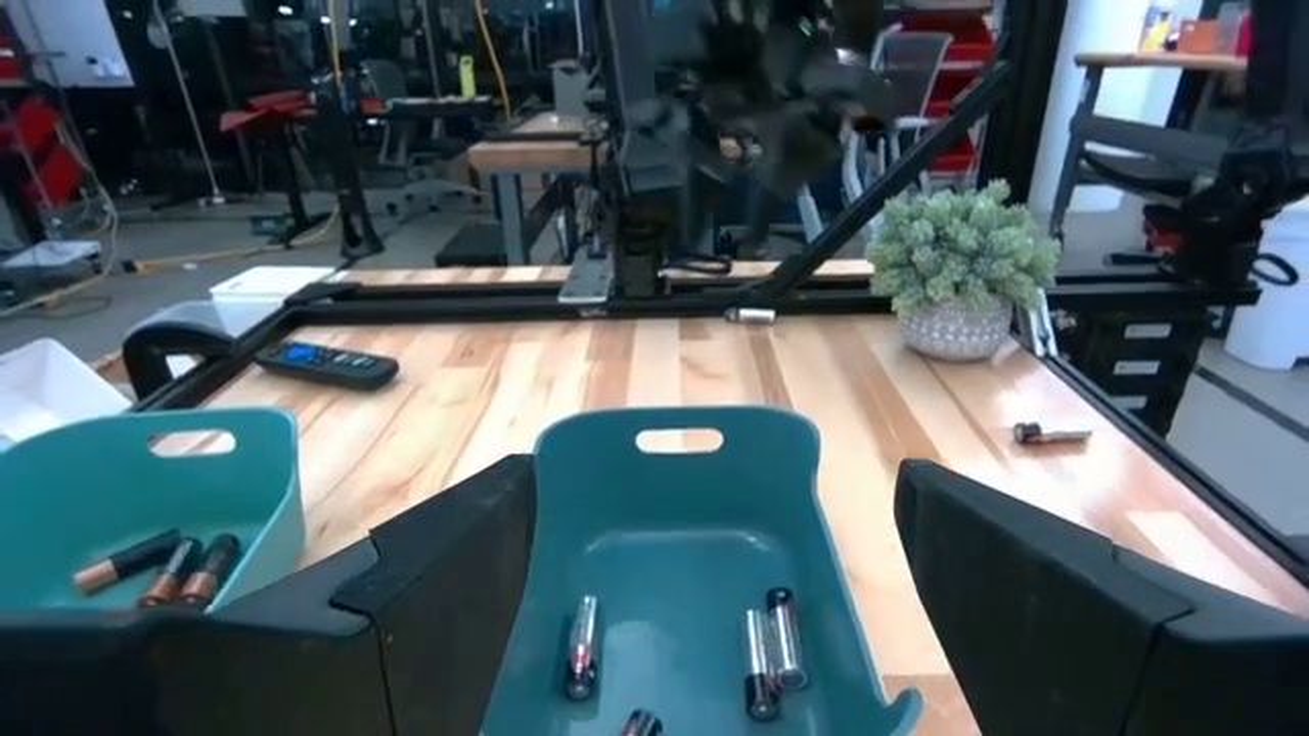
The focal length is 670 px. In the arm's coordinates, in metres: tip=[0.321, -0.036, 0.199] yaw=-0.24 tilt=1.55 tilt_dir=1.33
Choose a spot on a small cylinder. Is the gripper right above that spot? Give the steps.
Small cylinder: at (1042, 436)
Where the gripper would land: below the picture
Gap right in the picture ≈ 0.250 m
Gap up in the picture ≈ 0.323 m
Picture right, in the arm's axes = (cos(yaw), sin(yaw)) = (cos(-0.24), sin(-0.24)) = (0.971, -0.238)
Picture up, in the arm's axes = (-sin(yaw), cos(yaw)) = (0.238, 0.971)
Move = gap right × picture right + gap up × picture up = 0.250 × (0.971, -0.238) + 0.323 × (0.238, 0.971) = (0.320, 0.254) m
Goal = tip + move = (0.321, -0.036) + (0.320, 0.254) = (0.641, 0.218) m
Length of the move = √(0.320² + 0.254²) = 0.409 m
Lined up (within 0.02 m)? 0.409 ≥ 0.02, so no
